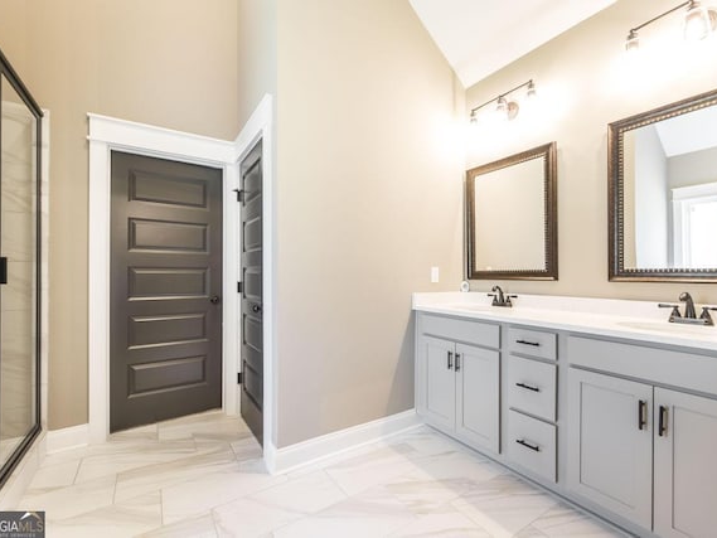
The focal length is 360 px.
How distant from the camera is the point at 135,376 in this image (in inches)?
105

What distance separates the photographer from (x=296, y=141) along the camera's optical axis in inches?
83.2

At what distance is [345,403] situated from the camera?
7.56ft

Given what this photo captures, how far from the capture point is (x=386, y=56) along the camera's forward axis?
8.15 feet

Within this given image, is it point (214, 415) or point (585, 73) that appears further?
point (214, 415)

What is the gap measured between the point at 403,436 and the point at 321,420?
0.66 m

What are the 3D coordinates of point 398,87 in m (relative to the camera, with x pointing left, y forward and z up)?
(-0.29, 2.55, 1.28)

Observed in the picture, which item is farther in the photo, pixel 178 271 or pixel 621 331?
pixel 178 271

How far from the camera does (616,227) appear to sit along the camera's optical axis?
6.55ft

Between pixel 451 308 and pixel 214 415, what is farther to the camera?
pixel 214 415

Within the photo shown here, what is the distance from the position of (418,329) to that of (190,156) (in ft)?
7.10

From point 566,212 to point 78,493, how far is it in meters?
3.18

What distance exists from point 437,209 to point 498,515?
1934 millimetres

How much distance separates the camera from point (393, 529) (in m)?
1.61

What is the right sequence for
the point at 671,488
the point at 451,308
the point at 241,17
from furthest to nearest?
1. the point at 241,17
2. the point at 451,308
3. the point at 671,488

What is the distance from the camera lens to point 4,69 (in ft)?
6.07

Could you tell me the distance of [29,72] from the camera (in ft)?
7.61

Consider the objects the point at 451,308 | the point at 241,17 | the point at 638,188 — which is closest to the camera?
the point at 638,188

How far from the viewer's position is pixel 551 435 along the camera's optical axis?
5.78ft

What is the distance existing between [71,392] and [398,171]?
263 centimetres

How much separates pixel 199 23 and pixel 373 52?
1.51m

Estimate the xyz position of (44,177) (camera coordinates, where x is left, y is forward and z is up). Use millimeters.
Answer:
(1958, 2318, 575)

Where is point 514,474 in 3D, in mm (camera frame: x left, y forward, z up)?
(-880, 2003, -1152)
